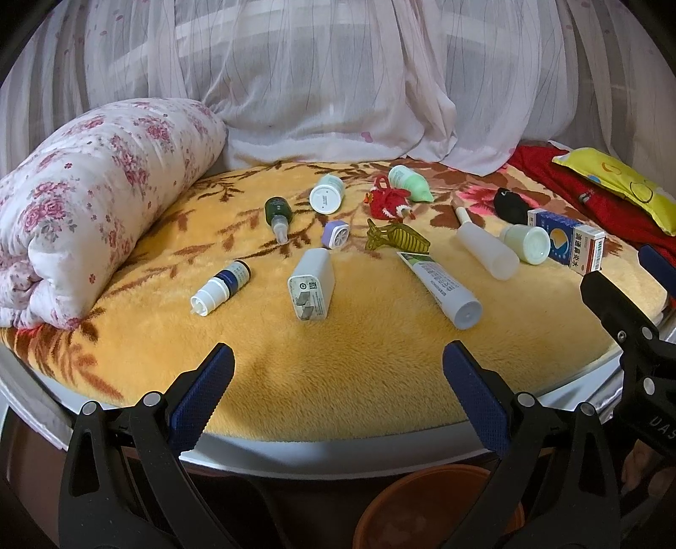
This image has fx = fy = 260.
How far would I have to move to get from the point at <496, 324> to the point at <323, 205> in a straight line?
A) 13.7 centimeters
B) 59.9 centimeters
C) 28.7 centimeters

C

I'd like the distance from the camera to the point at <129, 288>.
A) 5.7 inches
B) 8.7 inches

B

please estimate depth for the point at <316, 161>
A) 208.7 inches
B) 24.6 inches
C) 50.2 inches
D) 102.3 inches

B

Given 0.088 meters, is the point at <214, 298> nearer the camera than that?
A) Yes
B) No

B

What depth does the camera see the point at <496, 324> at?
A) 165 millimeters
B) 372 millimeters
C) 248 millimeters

A

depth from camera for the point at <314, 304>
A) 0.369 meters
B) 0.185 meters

B

